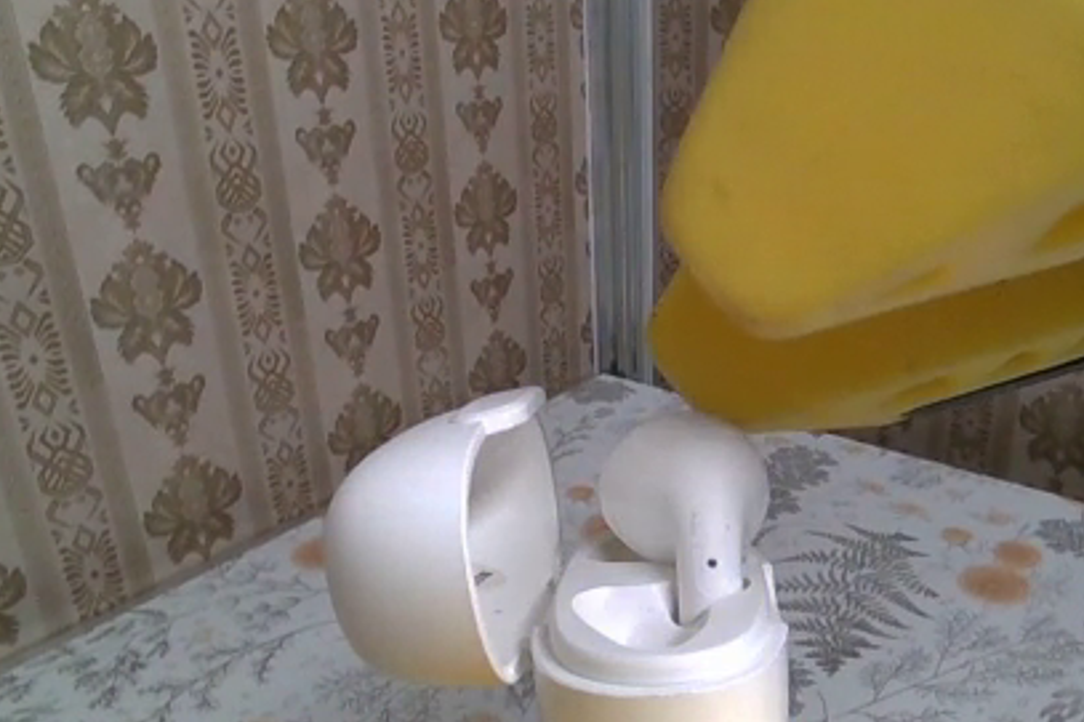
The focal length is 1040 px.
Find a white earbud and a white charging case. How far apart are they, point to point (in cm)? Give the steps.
White earbud: at (685, 502), depth: about 9.8 cm
White charging case: at (659, 702), depth: about 8.4 cm
Offset in the image plane: about 1.6 cm
Depth offset = 9.8 - 8.4 = 1.4 cm
Distance = sqrt(offset in the image plane^2 + depth offset^2) = sqrt(1.6^2 + 1.4^2) = 2.1 cm
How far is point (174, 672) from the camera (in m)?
0.544
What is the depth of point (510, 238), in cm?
84.1
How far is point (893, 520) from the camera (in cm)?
68.3
